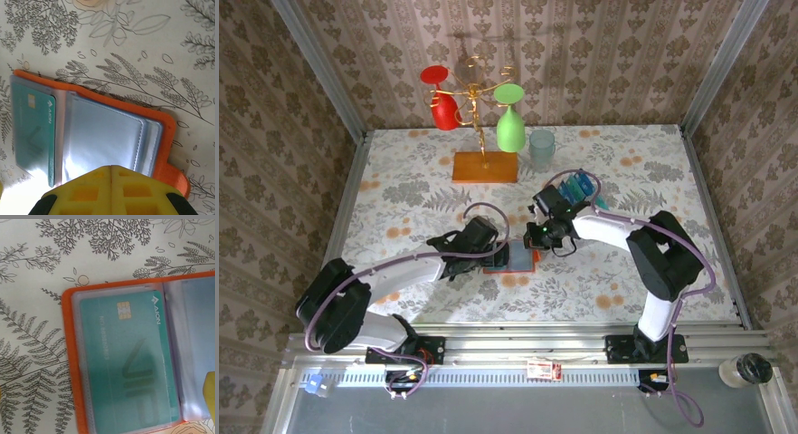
gripper tip distance to the card holder @ (77, 367)	40 millimetres
gripper tip distance to the teal card @ (127, 360)	40 millimetres
